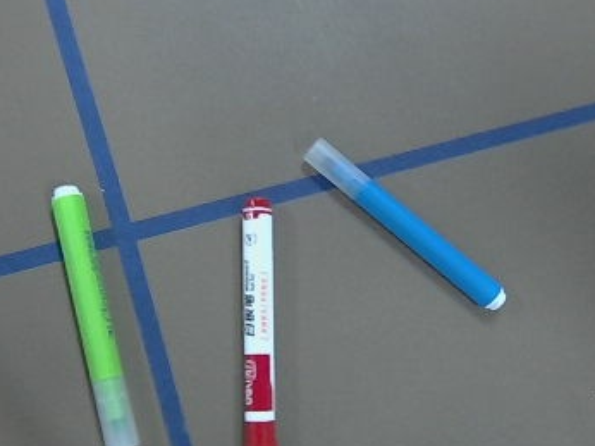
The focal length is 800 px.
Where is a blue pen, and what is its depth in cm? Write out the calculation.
Location: (349, 178)
Edge pixels: (311, 147), (501, 305)
Size in pixels = sqrt((501 - 311)^2 + (305 - 147)^2) = 247 px
Real size: about 13.7 cm
Distance from the camera = focal length * real size / size in pixels = 800 * 13.7 / 247 = 44.4 cm
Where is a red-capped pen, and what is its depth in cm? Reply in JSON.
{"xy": [257, 241], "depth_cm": 42.1}
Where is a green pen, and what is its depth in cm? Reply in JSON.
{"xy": [69, 210], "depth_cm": 40.8}
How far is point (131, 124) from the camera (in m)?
0.43
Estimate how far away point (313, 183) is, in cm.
44.6
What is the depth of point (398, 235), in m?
0.44
